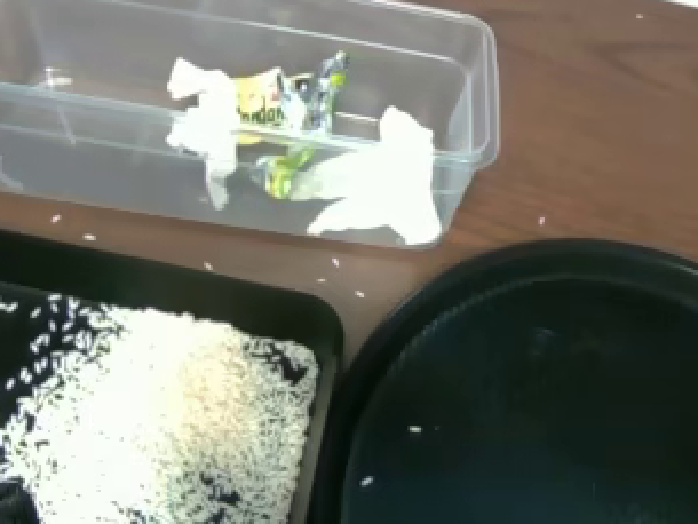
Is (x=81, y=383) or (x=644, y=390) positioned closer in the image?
(x=81, y=383)

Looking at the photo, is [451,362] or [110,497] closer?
[110,497]

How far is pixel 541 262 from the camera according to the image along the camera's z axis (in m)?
0.47

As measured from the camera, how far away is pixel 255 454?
0.39 m

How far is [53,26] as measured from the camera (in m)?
0.50

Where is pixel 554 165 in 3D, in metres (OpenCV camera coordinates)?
(0.153, -0.071, 0.544)

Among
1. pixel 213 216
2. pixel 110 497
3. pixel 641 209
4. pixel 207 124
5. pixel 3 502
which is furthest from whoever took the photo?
pixel 641 209

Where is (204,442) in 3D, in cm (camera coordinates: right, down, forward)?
(-7.4, 9.3, 38.9)

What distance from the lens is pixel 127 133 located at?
0.41 metres

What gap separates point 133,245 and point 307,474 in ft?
0.58

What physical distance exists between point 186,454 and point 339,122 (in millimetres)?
253

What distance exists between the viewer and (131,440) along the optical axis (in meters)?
0.39

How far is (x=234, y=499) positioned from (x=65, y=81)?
12.44 inches

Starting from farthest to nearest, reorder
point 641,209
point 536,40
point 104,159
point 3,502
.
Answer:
1. point 536,40
2. point 641,209
3. point 104,159
4. point 3,502

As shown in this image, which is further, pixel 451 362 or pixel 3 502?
pixel 451 362

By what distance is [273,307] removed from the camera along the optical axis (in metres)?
0.42

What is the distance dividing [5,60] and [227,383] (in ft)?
0.84

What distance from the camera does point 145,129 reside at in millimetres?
405

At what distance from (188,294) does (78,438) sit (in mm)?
93

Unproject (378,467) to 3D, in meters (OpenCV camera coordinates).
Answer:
(0.016, 0.108, 0.390)

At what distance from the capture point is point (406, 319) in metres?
0.44

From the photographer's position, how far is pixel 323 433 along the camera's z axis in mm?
385

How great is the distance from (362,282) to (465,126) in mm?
119
